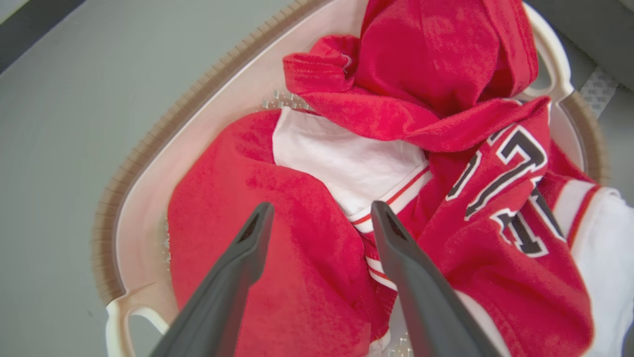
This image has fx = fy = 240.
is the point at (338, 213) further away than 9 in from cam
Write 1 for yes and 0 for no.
0

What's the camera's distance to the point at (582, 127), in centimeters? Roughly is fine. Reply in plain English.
The camera sees the point at (582, 127) at a depth of 14 cm.

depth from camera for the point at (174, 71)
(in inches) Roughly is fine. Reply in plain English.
Relative to the camera, the point at (174, 71) sits at a depth of 13 in.

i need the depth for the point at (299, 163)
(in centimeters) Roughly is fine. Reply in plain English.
From where the picture was taken, the point at (299, 163) is about 18 cm away.

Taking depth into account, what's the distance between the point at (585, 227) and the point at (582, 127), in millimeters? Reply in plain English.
As the crow flies, the point at (585, 227) to the point at (582, 127) is 75 mm.

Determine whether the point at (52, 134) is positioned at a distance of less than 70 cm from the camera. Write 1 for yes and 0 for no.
1

